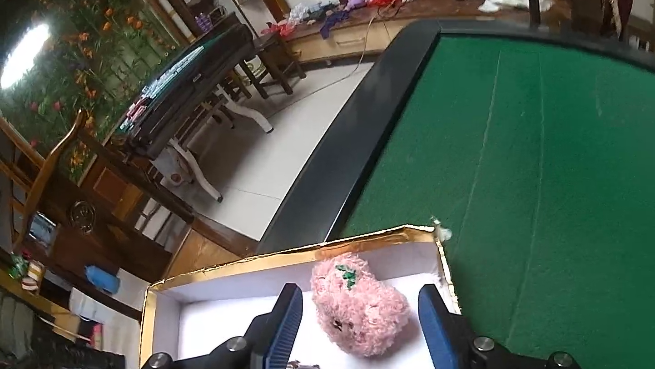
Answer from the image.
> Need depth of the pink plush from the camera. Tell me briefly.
Looks like 135mm.
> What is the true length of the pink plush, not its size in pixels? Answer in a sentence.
It comes to about 61mm.
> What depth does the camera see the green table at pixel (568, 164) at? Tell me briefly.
Roughly 173mm.
